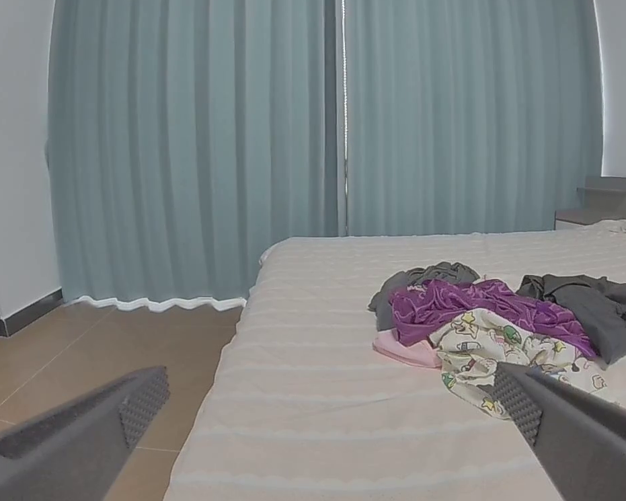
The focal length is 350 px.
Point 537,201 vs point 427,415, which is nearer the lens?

Point 427,415.

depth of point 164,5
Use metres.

1.44 meters.

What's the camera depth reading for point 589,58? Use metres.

1.58 meters.

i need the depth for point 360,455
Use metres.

0.37 meters.

